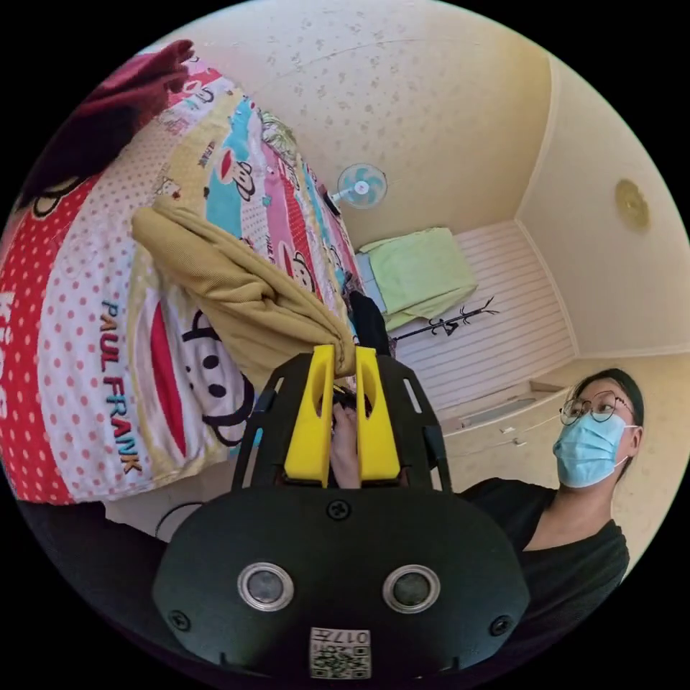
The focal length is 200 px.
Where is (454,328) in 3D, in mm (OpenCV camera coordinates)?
(1229, -275, 2162)

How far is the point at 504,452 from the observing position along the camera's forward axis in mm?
917

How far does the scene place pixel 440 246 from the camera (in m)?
2.055

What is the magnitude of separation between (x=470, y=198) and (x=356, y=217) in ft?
4.376

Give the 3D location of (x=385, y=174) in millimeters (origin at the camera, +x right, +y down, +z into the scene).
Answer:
(315, -1513, 1314)

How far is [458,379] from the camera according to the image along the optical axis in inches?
91.09

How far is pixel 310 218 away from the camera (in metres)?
0.793

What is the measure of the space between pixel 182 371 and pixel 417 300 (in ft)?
7.212

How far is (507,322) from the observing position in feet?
6.805

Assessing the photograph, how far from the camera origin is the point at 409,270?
6.856 feet

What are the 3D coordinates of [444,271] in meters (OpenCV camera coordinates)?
(1.079, -0.913, 2.034)

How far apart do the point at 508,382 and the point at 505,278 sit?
1339 mm

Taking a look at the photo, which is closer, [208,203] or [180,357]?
[180,357]

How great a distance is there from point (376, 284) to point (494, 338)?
5.299ft

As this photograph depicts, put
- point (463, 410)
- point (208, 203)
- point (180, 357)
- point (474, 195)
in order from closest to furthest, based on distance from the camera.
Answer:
point (180, 357), point (208, 203), point (474, 195), point (463, 410)

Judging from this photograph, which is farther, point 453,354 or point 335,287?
point 453,354

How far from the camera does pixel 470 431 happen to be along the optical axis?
1466 millimetres

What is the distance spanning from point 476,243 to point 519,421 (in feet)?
7.415

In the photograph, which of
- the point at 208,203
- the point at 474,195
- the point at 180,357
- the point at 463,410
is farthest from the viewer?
the point at 463,410

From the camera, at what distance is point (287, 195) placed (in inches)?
25.26

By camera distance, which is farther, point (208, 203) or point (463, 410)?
point (463, 410)

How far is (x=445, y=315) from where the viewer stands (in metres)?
2.257

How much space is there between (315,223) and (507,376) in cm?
265.9
